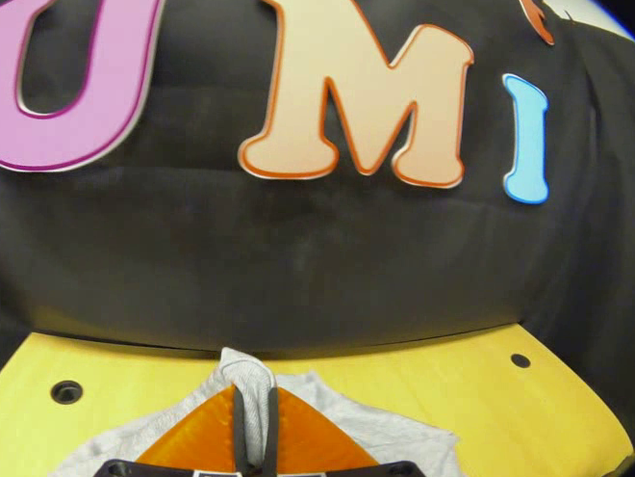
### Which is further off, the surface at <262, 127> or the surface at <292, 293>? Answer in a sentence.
Out of the surface at <262, 127> and the surface at <292, 293>, the one further from the camera is the surface at <292, 293>.

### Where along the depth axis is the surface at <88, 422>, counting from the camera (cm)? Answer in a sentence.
The picture puts the surface at <88, 422> at a depth of 23.8 centimeters.

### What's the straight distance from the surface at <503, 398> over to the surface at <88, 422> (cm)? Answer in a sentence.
From the surface at <503, 398> to the surface at <88, 422> it is 66.9 centimeters.

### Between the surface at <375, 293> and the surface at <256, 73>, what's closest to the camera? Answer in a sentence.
Of the surface at <256, 73> and the surface at <375, 293>, the one nearer the lens is the surface at <256, 73>.

